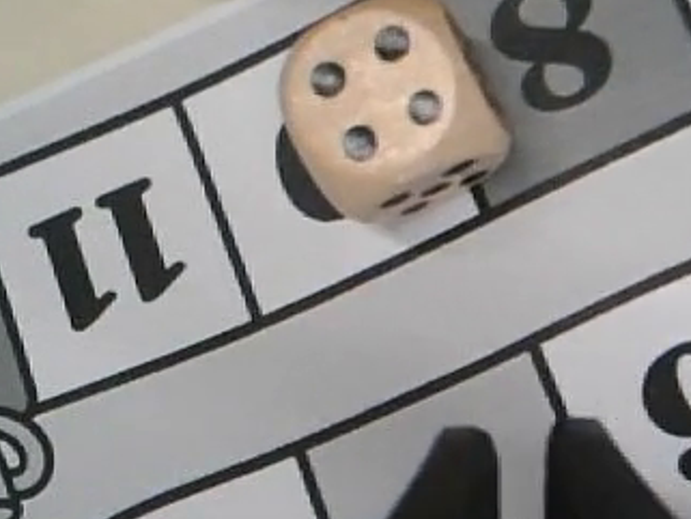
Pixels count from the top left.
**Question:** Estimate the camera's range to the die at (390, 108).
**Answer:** 0.162 m

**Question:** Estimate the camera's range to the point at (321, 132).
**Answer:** 0.165 m

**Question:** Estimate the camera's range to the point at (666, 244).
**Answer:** 0.174 m

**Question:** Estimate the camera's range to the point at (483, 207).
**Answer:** 0.185 m

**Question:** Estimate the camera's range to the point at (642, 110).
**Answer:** 0.178 m

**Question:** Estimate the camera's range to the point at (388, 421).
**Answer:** 0.187 m

